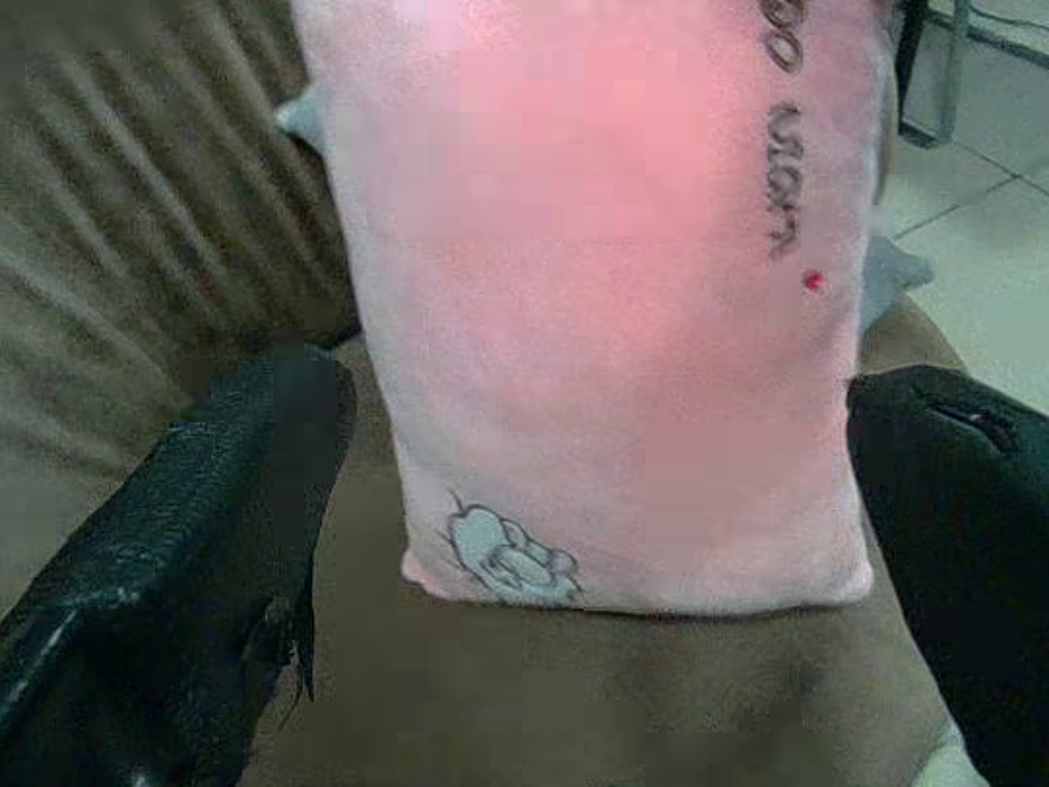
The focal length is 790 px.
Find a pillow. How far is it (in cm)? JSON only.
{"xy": [596, 78], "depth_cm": 30.0}
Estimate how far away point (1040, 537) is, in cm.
6.8
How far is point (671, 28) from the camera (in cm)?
28.8
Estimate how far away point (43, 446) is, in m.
0.490
